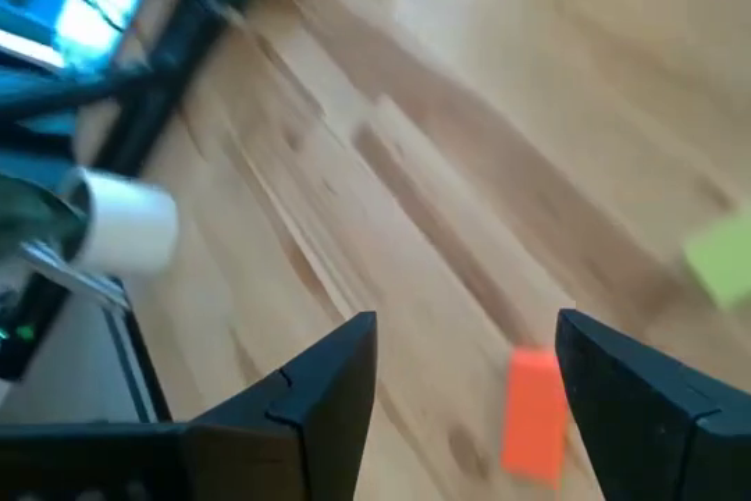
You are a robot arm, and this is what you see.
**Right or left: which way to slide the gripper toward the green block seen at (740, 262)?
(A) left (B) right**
B

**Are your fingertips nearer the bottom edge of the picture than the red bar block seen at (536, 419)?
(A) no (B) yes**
A

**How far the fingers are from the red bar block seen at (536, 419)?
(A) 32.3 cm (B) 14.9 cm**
B

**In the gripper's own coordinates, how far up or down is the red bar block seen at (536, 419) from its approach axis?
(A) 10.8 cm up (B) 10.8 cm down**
B

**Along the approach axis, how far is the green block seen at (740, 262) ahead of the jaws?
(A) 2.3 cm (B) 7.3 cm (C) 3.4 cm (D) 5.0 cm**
B

